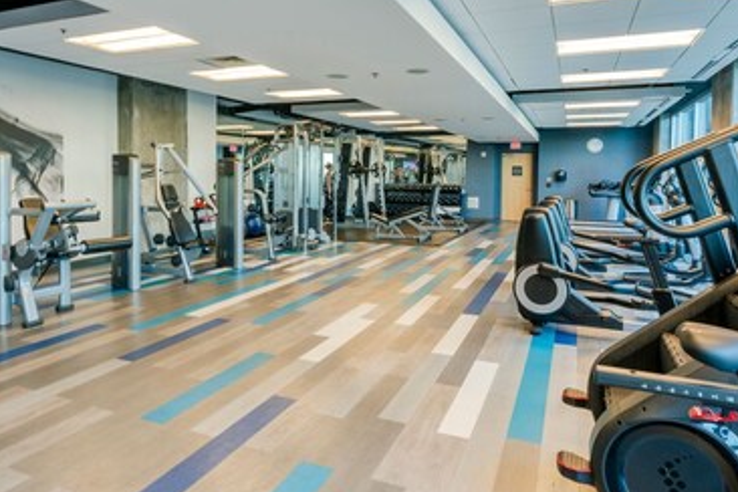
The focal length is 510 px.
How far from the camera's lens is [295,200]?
27.8 ft

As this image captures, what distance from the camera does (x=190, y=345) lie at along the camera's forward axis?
378cm

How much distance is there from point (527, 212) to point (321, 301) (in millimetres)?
2159

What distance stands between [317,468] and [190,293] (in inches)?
141

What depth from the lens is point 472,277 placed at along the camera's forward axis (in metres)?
6.55

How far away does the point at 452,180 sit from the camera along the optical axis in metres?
21.9

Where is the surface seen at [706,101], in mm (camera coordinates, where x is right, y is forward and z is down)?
(5914, 8869, -2578)

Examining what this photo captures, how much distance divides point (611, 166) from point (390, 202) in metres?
6.05

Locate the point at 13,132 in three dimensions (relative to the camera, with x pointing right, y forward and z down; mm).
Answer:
(-4370, 5923, -1413)

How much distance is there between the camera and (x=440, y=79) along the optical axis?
6344 millimetres

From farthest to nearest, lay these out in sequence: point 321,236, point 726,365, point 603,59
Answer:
1. point 321,236
2. point 603,59
3. point 726,365

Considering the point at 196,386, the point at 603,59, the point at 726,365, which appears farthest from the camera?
the point at 603,59

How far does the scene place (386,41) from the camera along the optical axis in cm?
459

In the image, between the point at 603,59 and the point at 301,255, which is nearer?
the point at 603,59

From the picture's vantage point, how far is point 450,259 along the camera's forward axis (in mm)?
7891

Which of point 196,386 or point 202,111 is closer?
point 196,386

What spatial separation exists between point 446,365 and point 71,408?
224 centimetres

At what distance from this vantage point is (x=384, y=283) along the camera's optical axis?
6066mm

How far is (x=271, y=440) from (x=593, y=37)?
5.00m

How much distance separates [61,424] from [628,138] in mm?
14396

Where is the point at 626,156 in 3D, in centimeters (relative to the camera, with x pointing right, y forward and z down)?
(688, 1366, -249)

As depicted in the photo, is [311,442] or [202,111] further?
[202,111]

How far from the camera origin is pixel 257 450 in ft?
7.99
